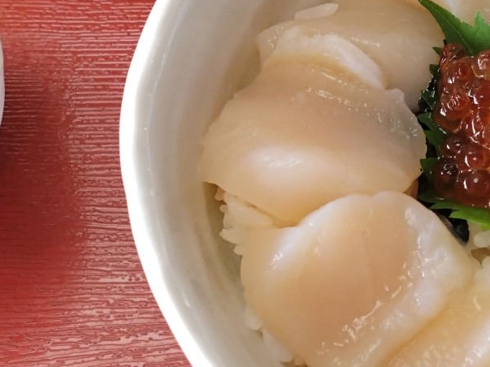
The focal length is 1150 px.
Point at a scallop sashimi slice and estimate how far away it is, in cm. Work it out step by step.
Location: (353, 287)
Edges: (269, 330), (452, 234)
Span in pixels = √((452 − 269)² + (330 − 234)²) = 207 px
Real span ≈ 4.2 cm
Depth = focal length × real span / span in pixels = 1150 × 4.2 / 207 = 23.3 cm
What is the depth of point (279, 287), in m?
0.232
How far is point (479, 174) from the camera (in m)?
0.245
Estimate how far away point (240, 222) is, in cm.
24.3
